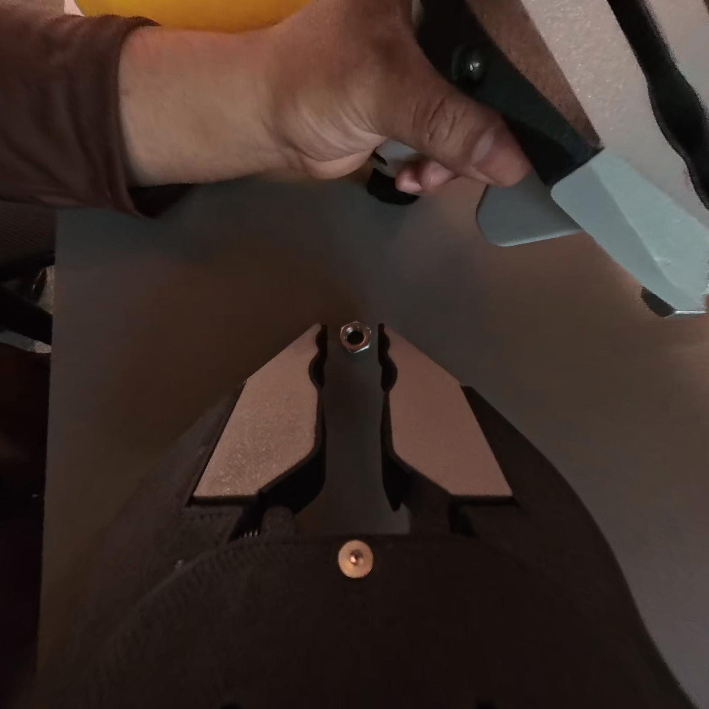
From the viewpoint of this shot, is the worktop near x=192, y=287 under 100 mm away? No.
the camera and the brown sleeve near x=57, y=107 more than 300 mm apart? No.
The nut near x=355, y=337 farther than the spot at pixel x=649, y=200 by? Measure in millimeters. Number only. 85
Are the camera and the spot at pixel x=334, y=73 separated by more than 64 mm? Yes.
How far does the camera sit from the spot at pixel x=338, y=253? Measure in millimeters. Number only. 180
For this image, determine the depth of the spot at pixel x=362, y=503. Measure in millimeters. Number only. 141
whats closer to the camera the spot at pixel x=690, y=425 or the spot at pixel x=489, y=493 spot at pixel x=489, y=493
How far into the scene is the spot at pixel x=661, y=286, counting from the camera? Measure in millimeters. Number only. 93
